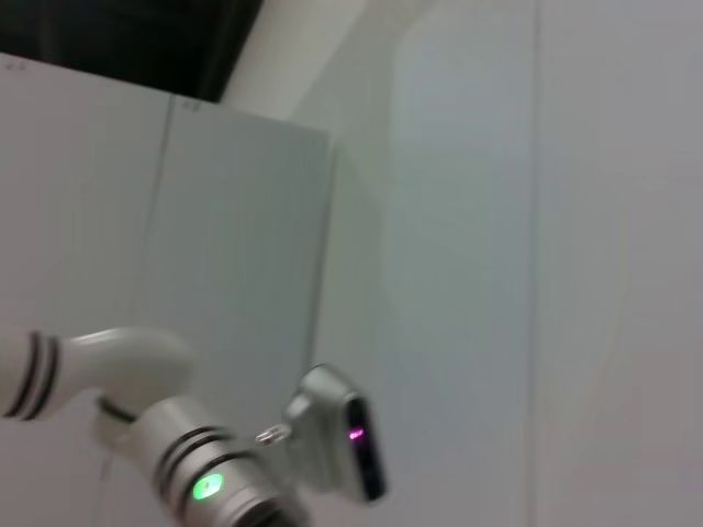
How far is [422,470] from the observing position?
0.81 m

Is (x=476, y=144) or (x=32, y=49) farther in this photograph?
(x=32, y=49)

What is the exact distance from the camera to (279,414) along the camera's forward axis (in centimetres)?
125.6

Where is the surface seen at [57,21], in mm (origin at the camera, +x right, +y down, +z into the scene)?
(-1485, -1210, 3311)

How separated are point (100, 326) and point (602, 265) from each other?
924mm

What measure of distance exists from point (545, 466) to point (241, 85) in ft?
6.68

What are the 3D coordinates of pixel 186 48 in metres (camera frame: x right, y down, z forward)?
(-0.902, -1.139, 3.502)

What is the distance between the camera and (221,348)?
4.131 feet

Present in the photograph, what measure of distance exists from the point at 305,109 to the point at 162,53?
7.158ft

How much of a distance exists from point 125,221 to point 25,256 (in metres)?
0.18

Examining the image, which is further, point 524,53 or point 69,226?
point 69,226

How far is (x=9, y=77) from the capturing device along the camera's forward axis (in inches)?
50.75

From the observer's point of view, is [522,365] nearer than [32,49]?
Yes

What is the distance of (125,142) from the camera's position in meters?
1.32

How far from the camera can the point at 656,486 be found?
0.51m

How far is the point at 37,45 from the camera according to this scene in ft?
11.07

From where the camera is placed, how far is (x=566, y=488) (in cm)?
59.4
